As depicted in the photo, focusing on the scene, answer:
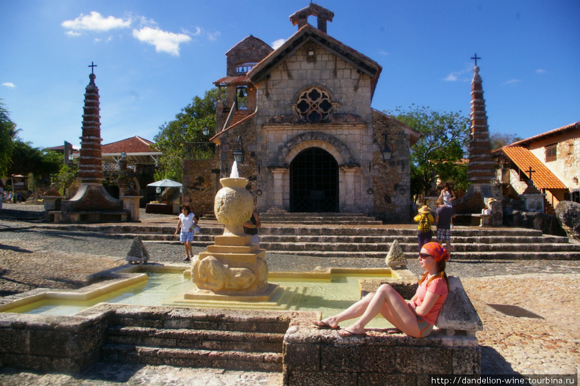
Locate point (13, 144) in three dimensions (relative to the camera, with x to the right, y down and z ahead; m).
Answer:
(-7.83, -1.38, 10.83)

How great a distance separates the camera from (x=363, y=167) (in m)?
14.9

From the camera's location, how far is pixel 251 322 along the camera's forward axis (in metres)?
3.83

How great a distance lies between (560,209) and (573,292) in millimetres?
7704

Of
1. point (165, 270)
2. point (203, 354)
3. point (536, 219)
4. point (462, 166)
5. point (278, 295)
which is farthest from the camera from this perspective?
point (462, 166)

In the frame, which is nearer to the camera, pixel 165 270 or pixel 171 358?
pixel 171 358

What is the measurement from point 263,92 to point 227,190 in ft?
35.9

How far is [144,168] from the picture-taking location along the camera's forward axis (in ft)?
122

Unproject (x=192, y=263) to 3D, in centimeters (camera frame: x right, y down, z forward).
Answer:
(-135, 96, 527)

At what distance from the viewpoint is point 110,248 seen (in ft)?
33.2

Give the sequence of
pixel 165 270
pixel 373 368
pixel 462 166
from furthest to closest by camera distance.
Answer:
1. pixel 462 166
2. pixel 165 270
3. pixel 373 368

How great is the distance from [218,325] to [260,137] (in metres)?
11.9

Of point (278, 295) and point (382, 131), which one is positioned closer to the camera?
point (278, 295)

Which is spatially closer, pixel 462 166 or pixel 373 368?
pixel 373 368

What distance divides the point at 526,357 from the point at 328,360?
218 cm

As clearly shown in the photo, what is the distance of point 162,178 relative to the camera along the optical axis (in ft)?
103

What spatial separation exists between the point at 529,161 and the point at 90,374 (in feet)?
86.9

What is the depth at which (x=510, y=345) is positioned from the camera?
4121 mm

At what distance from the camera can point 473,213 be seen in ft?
47.6

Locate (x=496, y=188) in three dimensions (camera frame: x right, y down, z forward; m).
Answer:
(7.96, -0.19, 14.71)

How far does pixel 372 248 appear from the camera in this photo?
10750 mm

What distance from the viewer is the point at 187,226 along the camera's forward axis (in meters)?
8.80

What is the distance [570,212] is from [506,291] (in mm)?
8152
